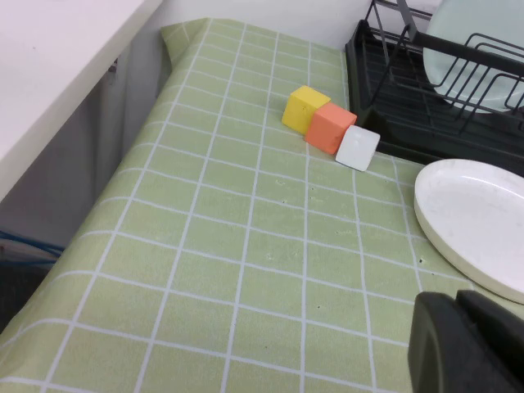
- the plate located at (468,201) distance from lens: 49.9 cm
- the white cube located at (359,143) aperture needed: 3.3 cm
- closest between the white cube located at (359,143) and the rack located at (424,126): The white cube
